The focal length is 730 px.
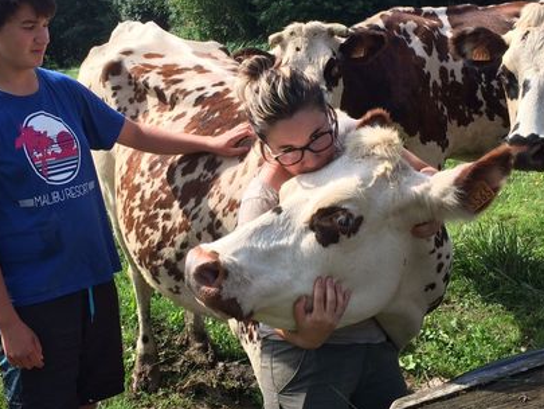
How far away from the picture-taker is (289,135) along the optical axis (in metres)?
2.24

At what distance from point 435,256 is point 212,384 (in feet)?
6.46

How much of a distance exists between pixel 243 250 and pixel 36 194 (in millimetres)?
847

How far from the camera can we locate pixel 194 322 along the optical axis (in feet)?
14.7

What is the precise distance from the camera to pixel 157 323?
494cm

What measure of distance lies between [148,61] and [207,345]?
1773 mm

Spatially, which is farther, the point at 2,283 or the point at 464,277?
the point at 464,277

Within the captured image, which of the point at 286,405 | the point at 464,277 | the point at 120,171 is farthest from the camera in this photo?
the point at 464,277

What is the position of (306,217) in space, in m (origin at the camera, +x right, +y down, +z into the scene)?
(0.10, 0.04, 2.10)

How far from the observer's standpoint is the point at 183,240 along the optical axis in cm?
331

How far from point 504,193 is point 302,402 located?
551 centimetres

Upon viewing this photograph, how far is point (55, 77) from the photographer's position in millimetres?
2799

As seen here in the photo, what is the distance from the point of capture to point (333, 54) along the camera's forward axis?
528 centimetres

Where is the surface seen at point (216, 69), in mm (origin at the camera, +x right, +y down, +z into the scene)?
(-326, -799, 4314)

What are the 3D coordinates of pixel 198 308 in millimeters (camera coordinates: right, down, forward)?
(-349, 491, 3460)

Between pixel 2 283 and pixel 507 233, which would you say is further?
pixel 507 233

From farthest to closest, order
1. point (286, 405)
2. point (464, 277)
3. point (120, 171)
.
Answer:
point (464, 277) > point (120, 171) > point (286, 405)

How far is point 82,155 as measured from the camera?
2.68 m

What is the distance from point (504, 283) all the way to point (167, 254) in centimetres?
266

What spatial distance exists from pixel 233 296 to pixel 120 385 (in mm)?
1191

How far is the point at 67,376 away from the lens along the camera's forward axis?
105 inches

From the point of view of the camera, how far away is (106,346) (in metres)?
2.90

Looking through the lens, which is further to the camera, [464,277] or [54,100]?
[464,277]
